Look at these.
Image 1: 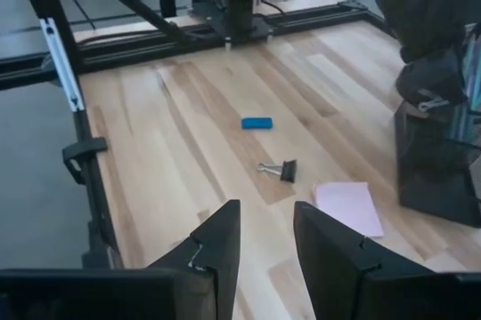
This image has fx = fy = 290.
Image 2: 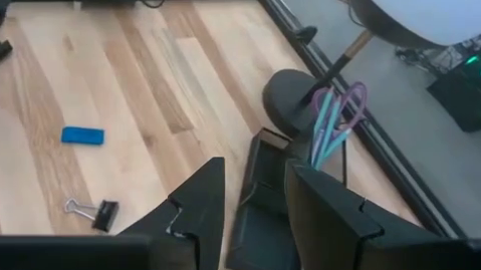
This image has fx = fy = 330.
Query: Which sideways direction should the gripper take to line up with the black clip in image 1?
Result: left
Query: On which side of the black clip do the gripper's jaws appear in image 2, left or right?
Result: right
